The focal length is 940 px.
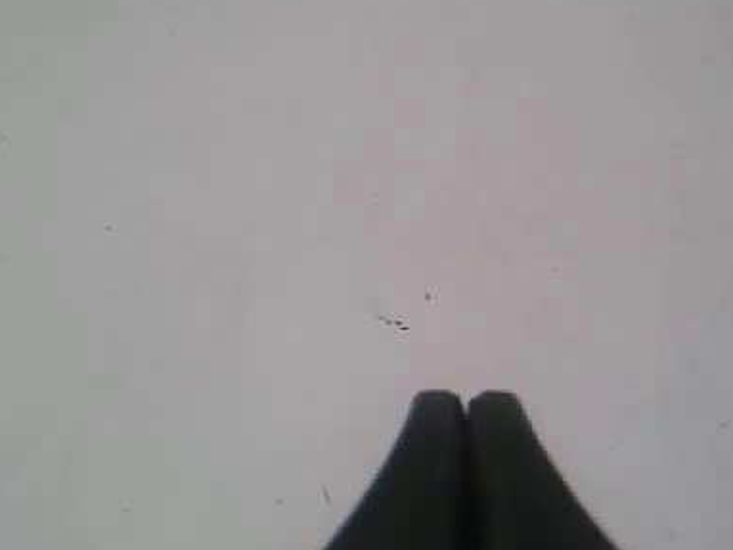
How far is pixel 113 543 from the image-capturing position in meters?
0.299

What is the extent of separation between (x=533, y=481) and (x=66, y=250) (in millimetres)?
349

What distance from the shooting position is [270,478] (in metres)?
0.302

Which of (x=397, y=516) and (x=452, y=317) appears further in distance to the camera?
(x=452, y=317)

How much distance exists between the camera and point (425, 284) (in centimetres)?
34.7

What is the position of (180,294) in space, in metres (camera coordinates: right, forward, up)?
(-0.071, 0.374, -0.007)

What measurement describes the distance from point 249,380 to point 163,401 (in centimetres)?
3.0

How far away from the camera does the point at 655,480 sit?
0.269 meters

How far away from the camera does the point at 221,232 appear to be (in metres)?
0.396

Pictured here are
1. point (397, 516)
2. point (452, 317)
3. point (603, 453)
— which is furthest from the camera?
point (452, 317)

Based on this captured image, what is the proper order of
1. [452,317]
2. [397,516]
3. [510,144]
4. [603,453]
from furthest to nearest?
[510,144]
[452,317]
[603,453]
[397,516]

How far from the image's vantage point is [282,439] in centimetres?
31.1

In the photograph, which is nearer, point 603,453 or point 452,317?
point 603,453

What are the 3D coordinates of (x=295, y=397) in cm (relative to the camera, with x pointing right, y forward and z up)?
(-2.3, 32.3, -4.1)

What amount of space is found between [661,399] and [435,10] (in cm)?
27.9

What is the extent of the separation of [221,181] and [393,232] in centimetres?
9.4

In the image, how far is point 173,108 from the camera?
0.476 m

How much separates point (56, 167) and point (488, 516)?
1.342ft

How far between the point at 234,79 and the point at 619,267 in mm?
242

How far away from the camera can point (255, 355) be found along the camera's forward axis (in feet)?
1.120

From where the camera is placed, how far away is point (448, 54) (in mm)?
459

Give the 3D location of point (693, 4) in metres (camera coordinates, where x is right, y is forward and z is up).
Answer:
(0.162, 0.447, 0.133)

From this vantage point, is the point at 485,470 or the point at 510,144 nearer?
the point at 485,470
